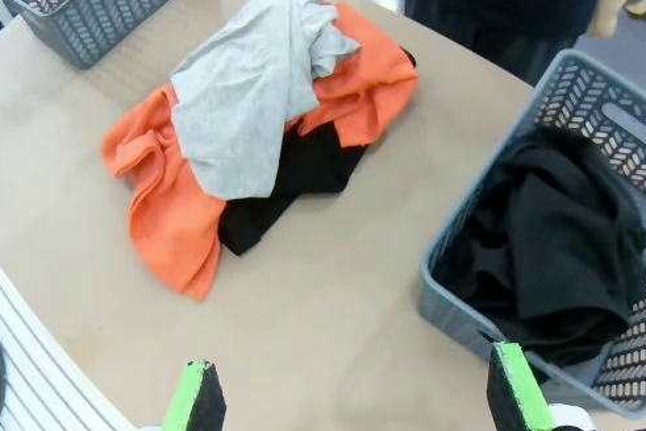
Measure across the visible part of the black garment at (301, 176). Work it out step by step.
Actual size ≈ 16.2 cm
Opposite edges: (235, 254), (338, 135)
Size in the image = √((338 − 235)² + (254 − 135)²) = 157 px
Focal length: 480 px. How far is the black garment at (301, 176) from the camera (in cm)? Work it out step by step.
Depth = focal length × actual size ÷ size in the image = 480 × 16.2 ÷ 157 = 49.5 cm
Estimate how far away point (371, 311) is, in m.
0.465
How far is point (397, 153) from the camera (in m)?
0.531
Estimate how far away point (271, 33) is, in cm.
43.6
